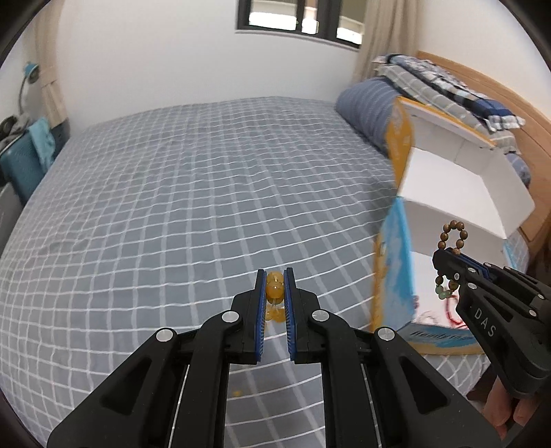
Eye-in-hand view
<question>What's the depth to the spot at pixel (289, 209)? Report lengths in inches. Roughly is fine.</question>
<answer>It's about 18 in away.</answer>
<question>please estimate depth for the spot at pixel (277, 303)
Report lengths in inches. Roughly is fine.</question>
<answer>Around 4 in.</answer>
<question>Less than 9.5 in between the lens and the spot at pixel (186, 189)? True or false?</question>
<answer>False</answer>
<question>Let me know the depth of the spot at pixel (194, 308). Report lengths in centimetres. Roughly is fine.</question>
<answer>I'd estimate 27 cm.</answer>
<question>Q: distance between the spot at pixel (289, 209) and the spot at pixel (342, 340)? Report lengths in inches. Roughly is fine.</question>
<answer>Just about 16 in.</answer>
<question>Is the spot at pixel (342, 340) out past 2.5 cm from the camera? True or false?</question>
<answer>True</answer>
